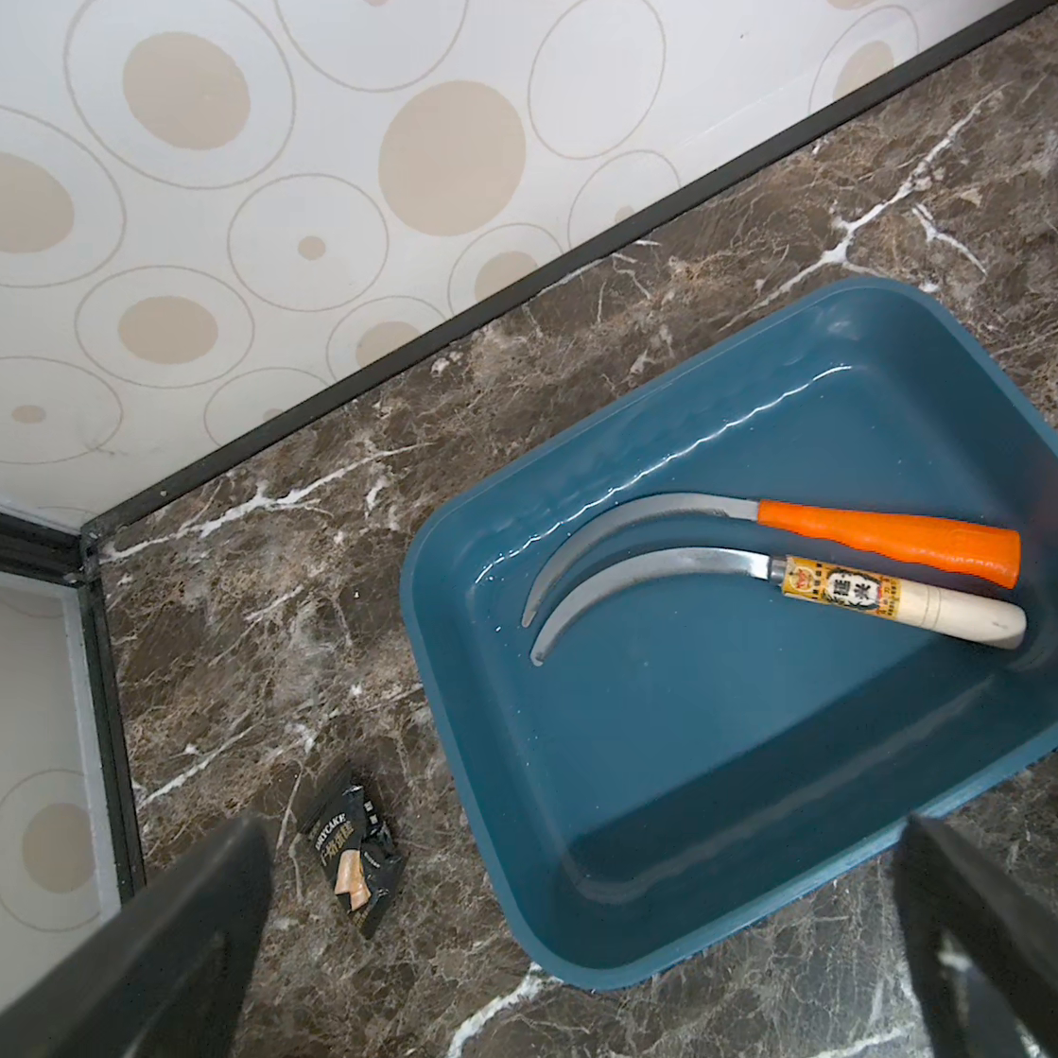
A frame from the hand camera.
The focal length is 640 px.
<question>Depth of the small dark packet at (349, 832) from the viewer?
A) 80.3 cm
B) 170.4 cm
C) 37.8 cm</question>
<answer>C</answer>
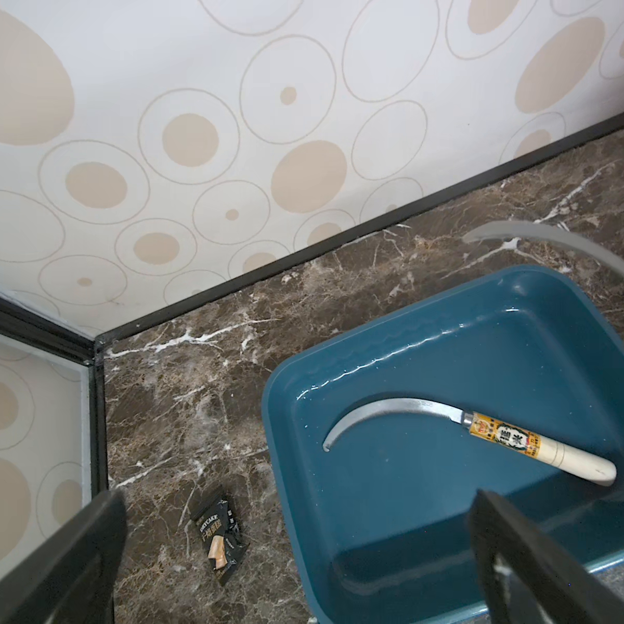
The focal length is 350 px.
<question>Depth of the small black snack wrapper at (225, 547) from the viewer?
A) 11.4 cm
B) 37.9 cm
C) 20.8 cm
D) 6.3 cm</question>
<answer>B</answer>
